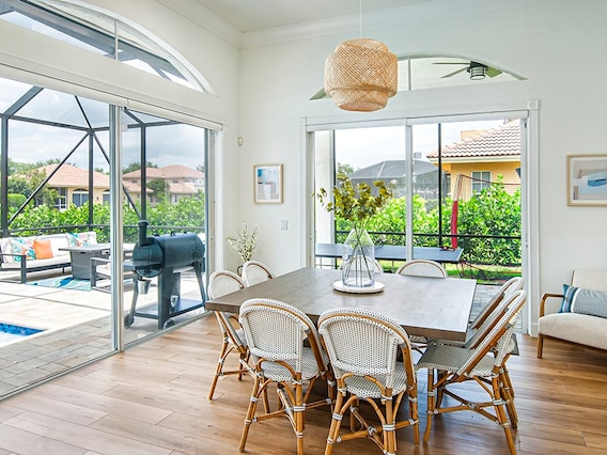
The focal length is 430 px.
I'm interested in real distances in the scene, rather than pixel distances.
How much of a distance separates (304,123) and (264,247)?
1.65 m

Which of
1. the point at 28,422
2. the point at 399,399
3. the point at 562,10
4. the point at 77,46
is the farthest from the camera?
the point at 562,10

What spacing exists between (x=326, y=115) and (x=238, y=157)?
1.31 meters

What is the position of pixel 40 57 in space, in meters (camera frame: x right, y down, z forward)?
(-1.91, -1.23, 3.17)

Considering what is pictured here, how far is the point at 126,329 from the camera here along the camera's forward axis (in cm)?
412

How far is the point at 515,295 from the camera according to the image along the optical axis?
7.90 ft

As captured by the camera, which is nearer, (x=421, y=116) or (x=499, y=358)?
(x=499, y=358)

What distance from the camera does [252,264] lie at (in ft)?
12.2

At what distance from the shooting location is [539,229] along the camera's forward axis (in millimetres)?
4345

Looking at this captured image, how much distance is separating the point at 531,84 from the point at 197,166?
3708 mm

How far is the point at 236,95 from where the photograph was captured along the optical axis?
18.5 feet

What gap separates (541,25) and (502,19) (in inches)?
14.6

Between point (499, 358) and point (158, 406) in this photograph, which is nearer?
point (499, 358)

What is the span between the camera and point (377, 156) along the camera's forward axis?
506 centimetres

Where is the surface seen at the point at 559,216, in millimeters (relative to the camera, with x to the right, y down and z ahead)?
(2569, -113, 4275)

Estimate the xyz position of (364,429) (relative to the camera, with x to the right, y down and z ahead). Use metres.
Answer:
(0.35, 1.16, 2.47)

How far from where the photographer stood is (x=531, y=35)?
14.2 feet

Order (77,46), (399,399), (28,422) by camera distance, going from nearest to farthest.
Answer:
(399,399) < (28,422) < (77,46)

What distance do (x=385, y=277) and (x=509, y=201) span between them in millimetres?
1951

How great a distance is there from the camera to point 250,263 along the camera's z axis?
3.70 metres

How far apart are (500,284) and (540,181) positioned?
1186mm

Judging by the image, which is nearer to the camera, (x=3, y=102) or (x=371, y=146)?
(x=3, y=102)

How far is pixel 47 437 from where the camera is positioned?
8.32 ft
